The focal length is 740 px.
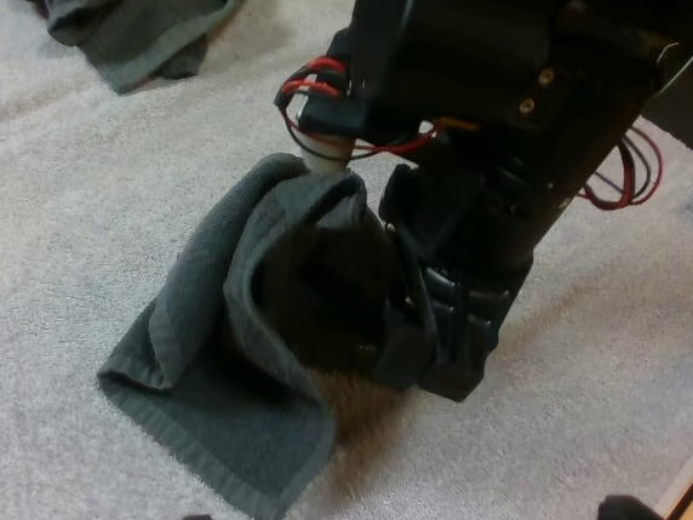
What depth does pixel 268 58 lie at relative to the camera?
1.823ft

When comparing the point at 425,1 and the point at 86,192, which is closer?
the point at 425,1

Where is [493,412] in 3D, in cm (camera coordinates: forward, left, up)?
(39.9, -8.0, -8.3)

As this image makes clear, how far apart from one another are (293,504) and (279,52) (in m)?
0.35

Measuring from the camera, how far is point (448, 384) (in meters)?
0.32

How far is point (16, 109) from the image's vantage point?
1.546 ft

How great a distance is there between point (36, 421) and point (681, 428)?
34.1 centimetres

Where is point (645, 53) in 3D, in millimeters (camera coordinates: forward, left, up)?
(227, -92, 63)

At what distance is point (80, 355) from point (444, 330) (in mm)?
190

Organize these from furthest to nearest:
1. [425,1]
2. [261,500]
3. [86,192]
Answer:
[86,192]
[261,500]
[425,1]

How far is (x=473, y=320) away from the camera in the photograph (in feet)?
0.99

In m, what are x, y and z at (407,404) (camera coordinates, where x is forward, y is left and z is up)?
(0.393, -0.033, -0.077)

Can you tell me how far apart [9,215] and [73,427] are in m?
0.14

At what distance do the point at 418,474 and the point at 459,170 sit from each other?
0.574 feet

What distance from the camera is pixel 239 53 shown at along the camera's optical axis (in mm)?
551

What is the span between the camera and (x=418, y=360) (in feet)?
1.01

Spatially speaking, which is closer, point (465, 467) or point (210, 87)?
point (465, 467)

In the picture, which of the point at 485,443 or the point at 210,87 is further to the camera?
the point at 210,87

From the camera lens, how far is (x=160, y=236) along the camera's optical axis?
1.413 ft

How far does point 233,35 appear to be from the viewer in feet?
1.84

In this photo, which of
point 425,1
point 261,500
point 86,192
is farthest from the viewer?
point 86,192

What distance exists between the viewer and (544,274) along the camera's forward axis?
0.47 metres

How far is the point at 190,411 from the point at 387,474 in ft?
0.33
